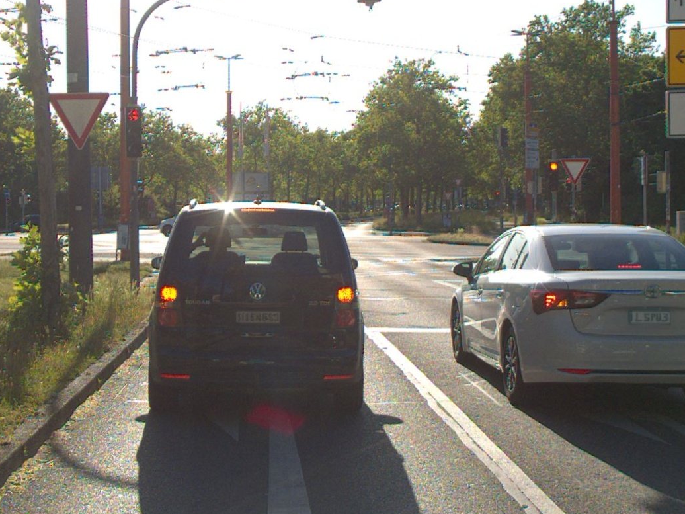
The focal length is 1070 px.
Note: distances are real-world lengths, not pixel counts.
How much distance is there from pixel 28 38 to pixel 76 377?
4.51m

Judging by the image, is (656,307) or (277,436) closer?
(277,436)

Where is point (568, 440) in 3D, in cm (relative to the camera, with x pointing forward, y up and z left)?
(779, -124, -160)

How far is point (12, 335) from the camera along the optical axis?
35.3 feet

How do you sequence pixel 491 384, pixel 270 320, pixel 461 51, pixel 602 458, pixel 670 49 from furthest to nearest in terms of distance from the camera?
pixel 461 51
pixel 670 49
pixel 491 384
pixel 270 320
pixel 602 458

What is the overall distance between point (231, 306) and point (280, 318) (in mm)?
505

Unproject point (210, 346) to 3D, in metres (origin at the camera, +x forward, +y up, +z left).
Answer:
(7.91, -0.63, 0.98)

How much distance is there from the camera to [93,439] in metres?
7.26

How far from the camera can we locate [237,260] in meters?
9.84

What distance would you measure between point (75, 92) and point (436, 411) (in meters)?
7.77

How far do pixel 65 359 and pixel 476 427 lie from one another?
416 centimetres

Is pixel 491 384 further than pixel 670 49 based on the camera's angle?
No

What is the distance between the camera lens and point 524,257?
9.73 metres

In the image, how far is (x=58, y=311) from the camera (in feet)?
39.5

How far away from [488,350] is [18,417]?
15.9ft

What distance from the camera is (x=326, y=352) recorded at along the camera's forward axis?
7990mm

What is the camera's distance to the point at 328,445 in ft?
24.4

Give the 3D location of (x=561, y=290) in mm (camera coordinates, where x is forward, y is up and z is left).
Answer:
(8487, -248, -1700)

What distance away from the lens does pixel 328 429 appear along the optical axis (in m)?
7.77

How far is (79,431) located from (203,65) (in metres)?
25.6

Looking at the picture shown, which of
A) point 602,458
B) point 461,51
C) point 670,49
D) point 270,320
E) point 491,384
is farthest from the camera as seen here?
point 461,51

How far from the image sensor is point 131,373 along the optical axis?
34.3ft

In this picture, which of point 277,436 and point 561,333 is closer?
point 277,436
